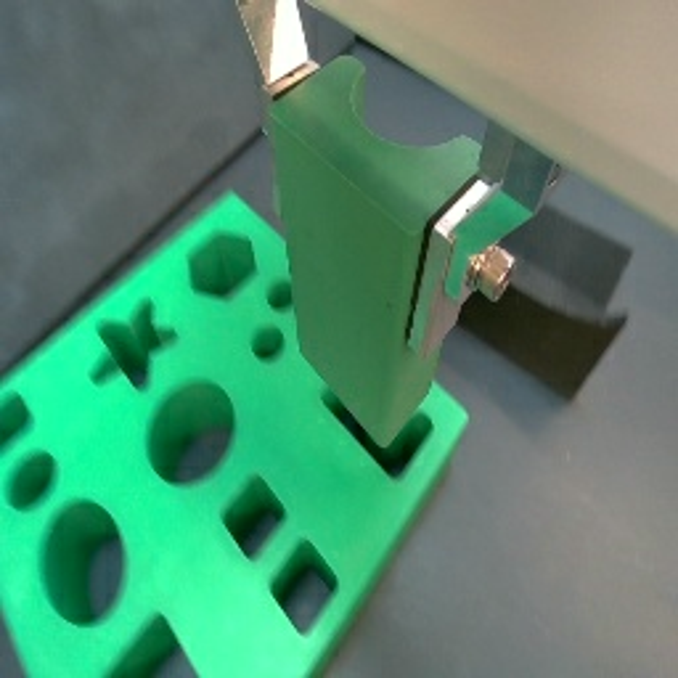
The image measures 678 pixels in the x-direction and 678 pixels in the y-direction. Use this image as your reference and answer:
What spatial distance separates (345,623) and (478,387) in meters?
0.168

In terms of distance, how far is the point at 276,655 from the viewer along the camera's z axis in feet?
0.640

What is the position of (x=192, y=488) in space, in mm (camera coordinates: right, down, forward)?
(-78, 62, 232)

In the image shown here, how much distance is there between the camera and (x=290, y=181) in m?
0.133

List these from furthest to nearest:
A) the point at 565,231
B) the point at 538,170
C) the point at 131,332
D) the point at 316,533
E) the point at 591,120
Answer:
the point at 565,231 > the point at 131,332 > the point at 316,533 > the point at 538,170 > the point at 591,120

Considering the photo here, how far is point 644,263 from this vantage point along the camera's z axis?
36.6cm

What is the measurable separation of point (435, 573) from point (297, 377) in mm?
125

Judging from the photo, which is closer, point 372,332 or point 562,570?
point 372,332

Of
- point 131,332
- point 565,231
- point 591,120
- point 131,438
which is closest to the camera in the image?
point 591,120

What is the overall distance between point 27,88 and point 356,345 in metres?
0.301

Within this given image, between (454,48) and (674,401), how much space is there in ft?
1.114

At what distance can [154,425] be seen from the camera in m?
0.258

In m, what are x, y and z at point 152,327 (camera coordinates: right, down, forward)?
(-0.132, -0.008, 0.306)

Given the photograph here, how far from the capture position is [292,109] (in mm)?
125

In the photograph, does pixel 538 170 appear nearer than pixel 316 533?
Yes

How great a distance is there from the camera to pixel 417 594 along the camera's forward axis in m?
0.251

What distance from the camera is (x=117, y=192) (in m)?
0.363

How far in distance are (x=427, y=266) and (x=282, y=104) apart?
0.191ft

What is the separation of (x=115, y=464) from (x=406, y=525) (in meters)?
0.170

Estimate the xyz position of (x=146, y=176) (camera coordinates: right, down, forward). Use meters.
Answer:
(-0.169, -0.115, 0.379)

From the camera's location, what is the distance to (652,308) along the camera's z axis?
0.344m

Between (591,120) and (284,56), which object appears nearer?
(591,120)

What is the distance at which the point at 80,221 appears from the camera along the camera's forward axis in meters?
0.344
